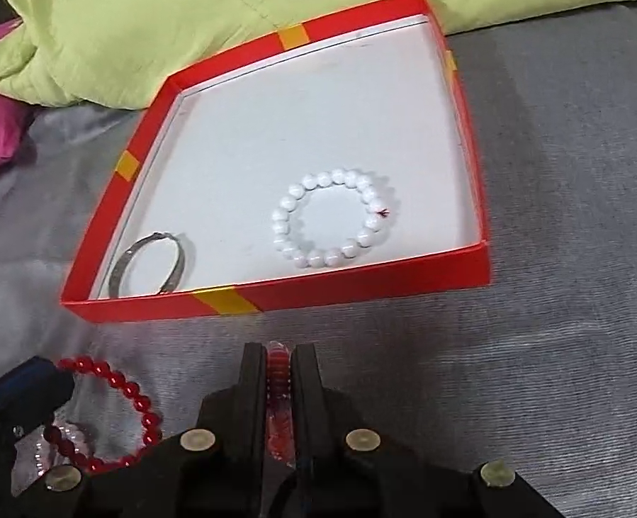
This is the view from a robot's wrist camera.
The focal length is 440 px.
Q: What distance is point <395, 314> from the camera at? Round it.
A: ~20 centimetres.
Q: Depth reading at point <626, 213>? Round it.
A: ~18 centimetres.
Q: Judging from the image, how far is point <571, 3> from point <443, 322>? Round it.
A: ~31 centimetres.
